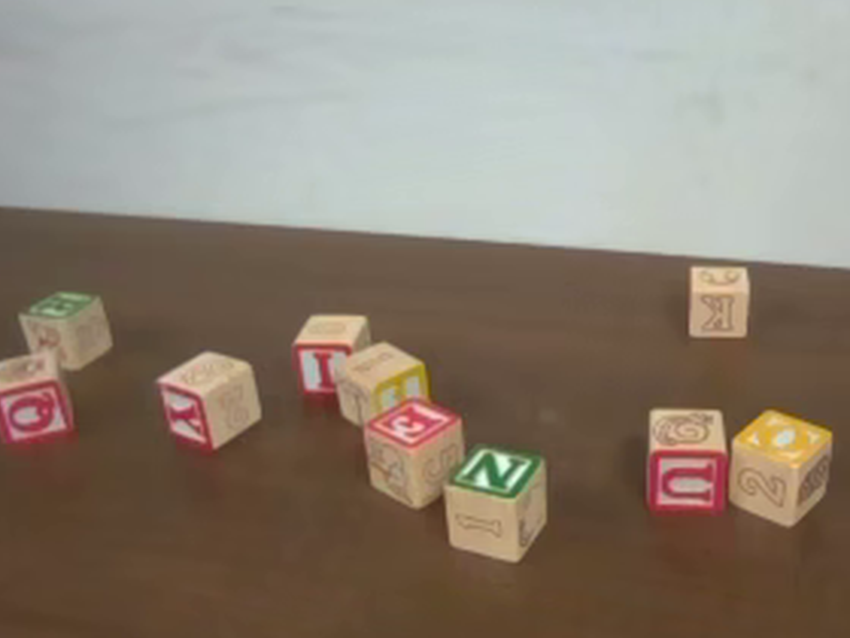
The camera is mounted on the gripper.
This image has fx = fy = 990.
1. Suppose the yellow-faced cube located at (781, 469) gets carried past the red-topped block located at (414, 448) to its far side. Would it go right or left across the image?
left
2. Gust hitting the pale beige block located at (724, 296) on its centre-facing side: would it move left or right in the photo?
right
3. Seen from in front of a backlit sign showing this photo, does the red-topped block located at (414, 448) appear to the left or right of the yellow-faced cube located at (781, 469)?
left
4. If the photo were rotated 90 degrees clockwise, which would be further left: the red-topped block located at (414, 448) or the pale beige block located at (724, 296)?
the red-topped block
